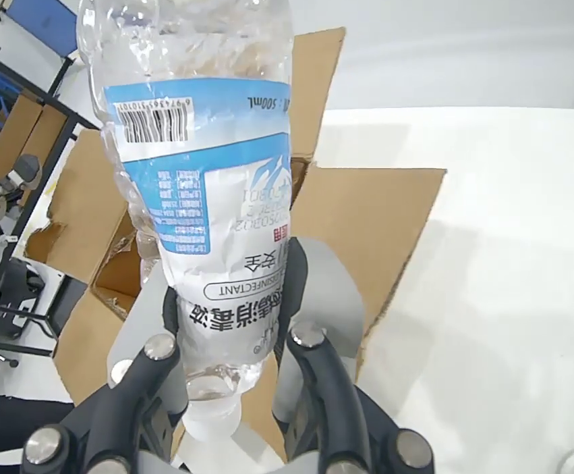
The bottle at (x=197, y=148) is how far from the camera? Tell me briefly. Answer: 0.078 meters.
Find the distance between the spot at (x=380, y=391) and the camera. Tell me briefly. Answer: The spot at (x=380, y=391) sits about 0.364 meters away.
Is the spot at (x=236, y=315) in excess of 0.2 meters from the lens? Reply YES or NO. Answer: NO
